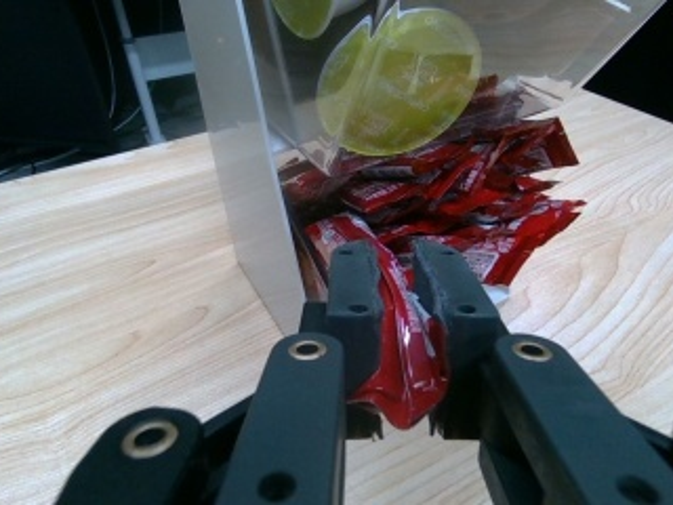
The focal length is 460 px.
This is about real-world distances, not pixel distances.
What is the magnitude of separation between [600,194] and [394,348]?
14.34 inches

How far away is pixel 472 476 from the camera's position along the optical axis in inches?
8.17

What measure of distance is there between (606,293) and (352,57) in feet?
0.821

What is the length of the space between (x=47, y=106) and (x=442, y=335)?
69.30 inches

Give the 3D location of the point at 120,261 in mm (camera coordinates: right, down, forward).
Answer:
(-152, 7, 325)

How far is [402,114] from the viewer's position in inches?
6.02

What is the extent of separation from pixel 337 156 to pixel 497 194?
78 mm

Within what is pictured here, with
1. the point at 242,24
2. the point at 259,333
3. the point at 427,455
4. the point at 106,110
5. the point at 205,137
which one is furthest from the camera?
the point at 106,110

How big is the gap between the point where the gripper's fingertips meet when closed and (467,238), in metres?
0.085

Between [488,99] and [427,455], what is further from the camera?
[427,455]

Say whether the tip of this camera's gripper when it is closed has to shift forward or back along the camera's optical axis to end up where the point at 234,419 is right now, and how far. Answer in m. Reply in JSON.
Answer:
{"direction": "back", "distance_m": 0.044}

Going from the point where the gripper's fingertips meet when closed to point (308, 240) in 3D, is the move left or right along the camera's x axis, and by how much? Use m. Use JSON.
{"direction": "left", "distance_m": 0.024}

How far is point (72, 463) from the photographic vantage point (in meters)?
0.217

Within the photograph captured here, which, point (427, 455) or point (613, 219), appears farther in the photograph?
point (613, 219)

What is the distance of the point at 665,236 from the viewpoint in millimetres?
335

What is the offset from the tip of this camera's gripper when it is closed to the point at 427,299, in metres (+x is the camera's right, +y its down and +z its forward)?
(0.006, 0.002, -0.020)

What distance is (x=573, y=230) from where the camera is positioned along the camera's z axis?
34.3cm

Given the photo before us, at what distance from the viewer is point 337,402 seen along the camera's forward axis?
0.061 m

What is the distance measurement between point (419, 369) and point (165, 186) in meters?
0.362

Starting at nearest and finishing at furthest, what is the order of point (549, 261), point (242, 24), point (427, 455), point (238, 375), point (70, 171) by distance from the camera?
point (242, 24), point (427, 455), point (238, 375), point (549, 261), point (70, 171)

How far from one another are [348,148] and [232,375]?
15.3cm

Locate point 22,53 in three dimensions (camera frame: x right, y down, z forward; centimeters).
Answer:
(-93.7, -59.3, 137.4)

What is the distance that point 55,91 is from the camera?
1446mm

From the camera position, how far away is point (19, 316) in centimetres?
28.7

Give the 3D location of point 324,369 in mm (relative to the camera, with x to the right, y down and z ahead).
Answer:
(-2, 17, 68)

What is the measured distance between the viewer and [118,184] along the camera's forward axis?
1.318ft

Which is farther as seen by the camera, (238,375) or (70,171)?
(70,171)
